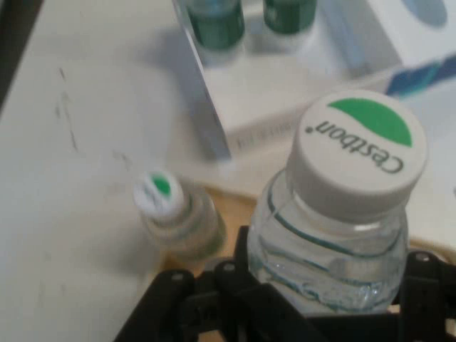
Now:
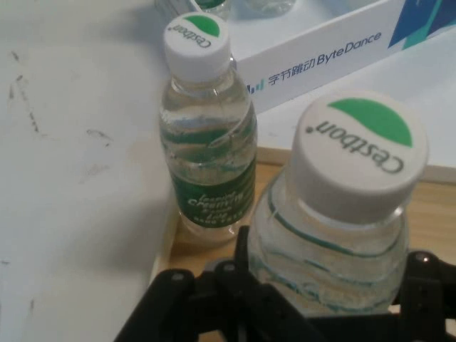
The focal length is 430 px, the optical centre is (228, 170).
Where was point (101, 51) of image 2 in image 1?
[131, 75]
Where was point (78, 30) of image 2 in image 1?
[114, 49]
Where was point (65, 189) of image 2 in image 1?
[93, 204]
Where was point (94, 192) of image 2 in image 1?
[113, 210]
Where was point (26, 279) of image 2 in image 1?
[61, 273]
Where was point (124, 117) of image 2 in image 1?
[143, 144]
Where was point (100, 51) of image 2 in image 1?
[131, 75]
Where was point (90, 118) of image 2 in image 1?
[116, 142]
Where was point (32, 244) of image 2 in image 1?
[67, 246]
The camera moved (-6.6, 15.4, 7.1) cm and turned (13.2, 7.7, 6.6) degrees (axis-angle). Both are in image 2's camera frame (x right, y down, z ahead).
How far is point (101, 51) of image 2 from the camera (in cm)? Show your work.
Match in image 1: (131, 75)
Lens distortion: small
Without the rotation = (131, 75) rotated by (-13.2, -7.7, -6.6) degrees = (66, 189)
Parallax in y = 189 - 51 = 138 px
Pixels from centre = 189 - 170 = 19 px
Depth = (focal length × move down - pixels from centre × move ahead) / parallax = (430 × 15.4 - 19 × 7.1) / 138 = (6622 - 134.9) / 138 = 6487.1 / 138 = 47.0 cm
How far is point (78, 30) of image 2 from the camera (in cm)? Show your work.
Match in image 1: (114, 49)
Lens distortion: small
Without the rotation = (114, 49) rotated by (-13.2, -7.7, -6.6) degrees = (47, 165)
Parallax in y = 165 - 30 = 135 px
Pixels from centre = 165 - 170 = -5 px
Depth = (focal length × move down - pixels from centre × move ahead) / parallax = (430 × 15.4 - (-5) × 7.1) / 135 = (6622 - (-35.5)) / 135 = 6657.5 / 135 = 49.3 cm
